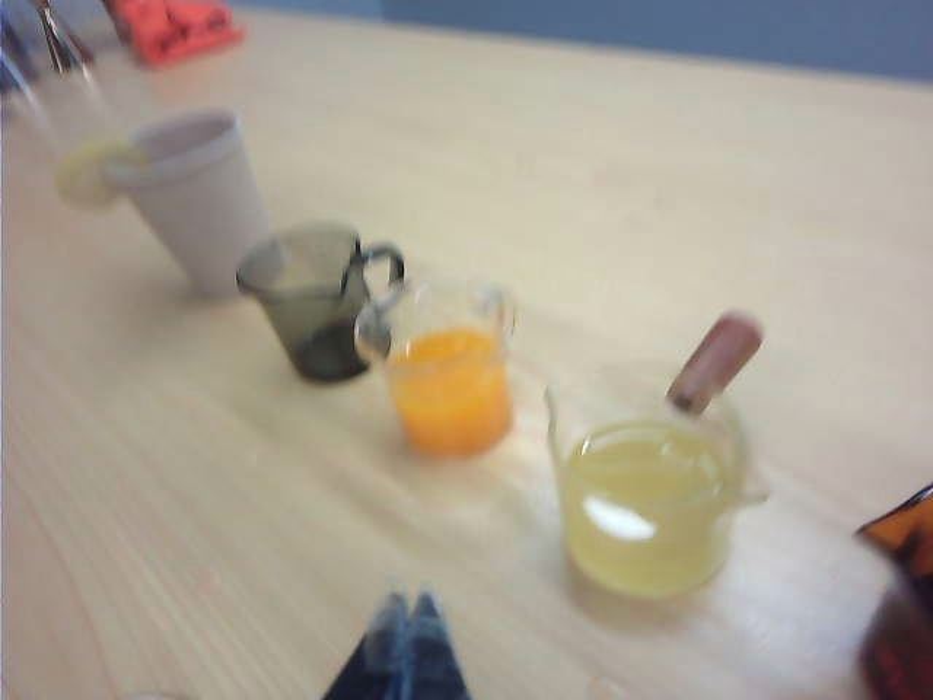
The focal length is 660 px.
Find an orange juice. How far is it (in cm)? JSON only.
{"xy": [448, 385], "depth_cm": 25.5}
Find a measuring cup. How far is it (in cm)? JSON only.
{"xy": [656, 480], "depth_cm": 25.1}
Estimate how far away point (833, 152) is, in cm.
41.3
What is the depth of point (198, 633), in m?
0.24
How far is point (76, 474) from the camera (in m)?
0.32
